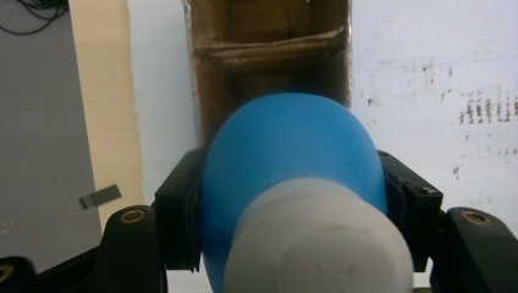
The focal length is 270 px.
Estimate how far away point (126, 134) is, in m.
0.37
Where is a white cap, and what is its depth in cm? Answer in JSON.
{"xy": [317, 243], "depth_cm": 5.1}
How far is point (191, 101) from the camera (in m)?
0.35
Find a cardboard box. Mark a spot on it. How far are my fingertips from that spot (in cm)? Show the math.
Where the fingertips would meet: pixel (281, 164), depth ≈ 11.4 cm
Cardboard box: pixel (269, 45), depth ≈ 18.8 cm
Forward = object depth - fingertip depth = 18.8 - 11.4 = 7.4 cm
Right of the fingertips ≈ -0.2 cm
Down from the fingertips ≈ -7.9 cm
Distance = √(forward² + right² + down²) = √(7.4² + (-0.2)² + (-7.9)²) = 10.8 cm
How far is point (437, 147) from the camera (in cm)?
33.9
